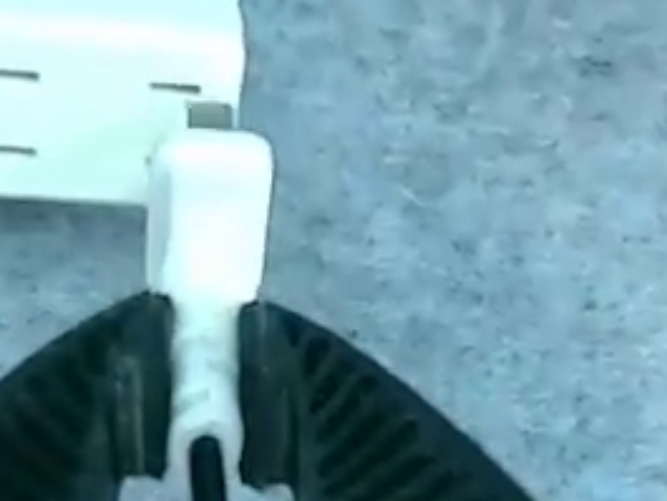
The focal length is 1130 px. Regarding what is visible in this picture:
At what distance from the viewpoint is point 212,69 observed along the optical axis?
0.153 meters

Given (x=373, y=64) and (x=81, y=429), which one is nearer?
(x=81, y=429)

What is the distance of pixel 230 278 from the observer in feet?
0.442

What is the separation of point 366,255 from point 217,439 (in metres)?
0.080

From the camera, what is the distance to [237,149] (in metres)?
0.135

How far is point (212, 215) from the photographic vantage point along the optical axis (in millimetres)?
134

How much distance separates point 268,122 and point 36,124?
0.039 meters

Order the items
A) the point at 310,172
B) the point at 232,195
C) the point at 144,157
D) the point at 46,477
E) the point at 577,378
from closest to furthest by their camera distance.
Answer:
the point at 46,477, the point at 232,195, the point at 144,157, the point at 310,172, the point at 577,378

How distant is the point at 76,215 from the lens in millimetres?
186

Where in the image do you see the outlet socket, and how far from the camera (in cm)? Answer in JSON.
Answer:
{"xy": [56, 86], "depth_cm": 15.2}

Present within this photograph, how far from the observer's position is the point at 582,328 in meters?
0.209

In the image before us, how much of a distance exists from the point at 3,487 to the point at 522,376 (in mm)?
134

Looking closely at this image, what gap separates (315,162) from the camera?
183mm

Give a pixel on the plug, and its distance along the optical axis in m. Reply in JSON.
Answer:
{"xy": [207, 200], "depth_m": 0.134}

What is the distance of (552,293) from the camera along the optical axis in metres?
0.204

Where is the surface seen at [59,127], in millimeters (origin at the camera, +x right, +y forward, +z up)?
(-38, 155, 17)

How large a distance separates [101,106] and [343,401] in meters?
0.062

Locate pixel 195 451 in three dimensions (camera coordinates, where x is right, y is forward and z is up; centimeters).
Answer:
(-1.4, 11.9, -2.0)

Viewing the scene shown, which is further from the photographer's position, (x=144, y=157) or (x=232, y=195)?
(x=144, y=157)
